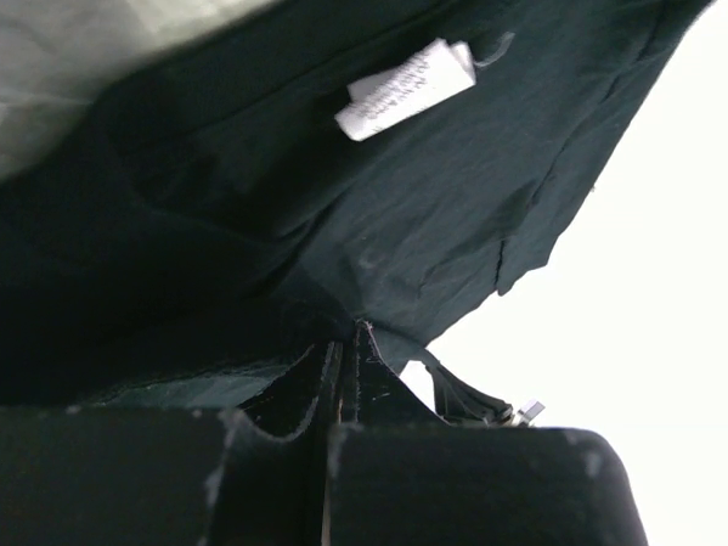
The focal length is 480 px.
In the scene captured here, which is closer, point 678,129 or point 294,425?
point 294,425

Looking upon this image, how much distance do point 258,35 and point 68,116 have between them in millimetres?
38

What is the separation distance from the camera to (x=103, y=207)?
0.305 ft

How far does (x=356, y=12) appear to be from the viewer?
99 millimetres

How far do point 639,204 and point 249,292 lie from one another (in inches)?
23.49

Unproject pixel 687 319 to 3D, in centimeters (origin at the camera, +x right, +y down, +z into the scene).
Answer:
(44.9, 6.4, 64.8)

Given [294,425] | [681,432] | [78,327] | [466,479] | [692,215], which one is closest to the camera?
[466,479]

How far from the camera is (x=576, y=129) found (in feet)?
0.867

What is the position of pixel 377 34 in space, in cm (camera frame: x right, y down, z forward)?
(0.3, -5.3, 10.5)

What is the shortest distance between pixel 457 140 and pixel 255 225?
88mm

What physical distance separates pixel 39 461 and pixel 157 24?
75mm

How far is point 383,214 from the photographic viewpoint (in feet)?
0.645

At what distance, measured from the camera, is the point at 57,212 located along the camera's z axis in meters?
0.090

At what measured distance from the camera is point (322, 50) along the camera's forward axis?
0.102 metres

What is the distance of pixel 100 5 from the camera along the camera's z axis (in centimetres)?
7.3

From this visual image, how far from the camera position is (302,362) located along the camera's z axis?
0.104 meters

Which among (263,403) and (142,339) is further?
(142,339)

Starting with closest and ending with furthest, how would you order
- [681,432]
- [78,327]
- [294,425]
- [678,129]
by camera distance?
[294,425] → [78,327] → [678,129] → [681,432]

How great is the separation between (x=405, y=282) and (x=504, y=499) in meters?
0.287

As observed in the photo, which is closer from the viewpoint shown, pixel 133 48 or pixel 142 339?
pixel 133 48

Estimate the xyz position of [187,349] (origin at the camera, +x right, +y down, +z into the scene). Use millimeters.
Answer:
(-55, 24, 148)

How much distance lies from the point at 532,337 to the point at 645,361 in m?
0.244

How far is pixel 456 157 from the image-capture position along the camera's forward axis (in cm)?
19.3
